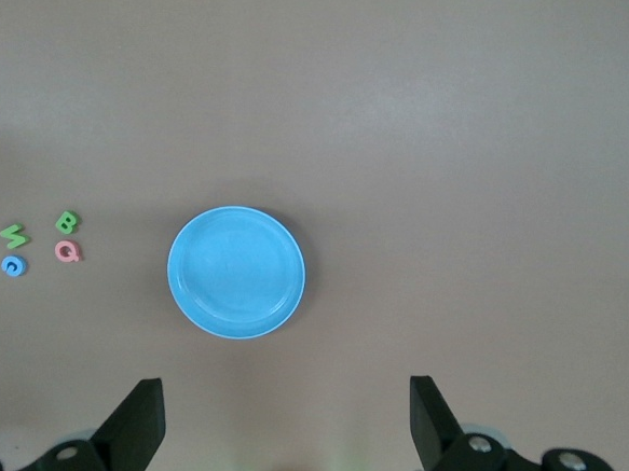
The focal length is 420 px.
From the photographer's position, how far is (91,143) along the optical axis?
59.5 cm

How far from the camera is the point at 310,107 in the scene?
572mm

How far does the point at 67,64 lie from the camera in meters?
0.57

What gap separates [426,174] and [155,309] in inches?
17.77

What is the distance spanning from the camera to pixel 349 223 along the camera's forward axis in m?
0.60

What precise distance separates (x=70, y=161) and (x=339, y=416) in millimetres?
561

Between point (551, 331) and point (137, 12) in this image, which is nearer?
point (137, 12)

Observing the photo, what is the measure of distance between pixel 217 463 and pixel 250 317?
272mm

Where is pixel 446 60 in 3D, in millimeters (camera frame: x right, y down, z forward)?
(176, -233, 553)

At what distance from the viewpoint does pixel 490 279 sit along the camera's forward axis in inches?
23.95

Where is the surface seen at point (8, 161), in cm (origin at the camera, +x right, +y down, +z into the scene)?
(-44.9, -10.9, 60.5)

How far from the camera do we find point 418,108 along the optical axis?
0.57 meters

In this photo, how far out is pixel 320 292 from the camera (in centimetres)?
62.3

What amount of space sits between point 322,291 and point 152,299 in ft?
0.85

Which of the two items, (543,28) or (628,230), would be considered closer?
(543,28)

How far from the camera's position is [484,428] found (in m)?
0.66

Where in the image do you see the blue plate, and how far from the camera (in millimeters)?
(235,272), 618 millimeters
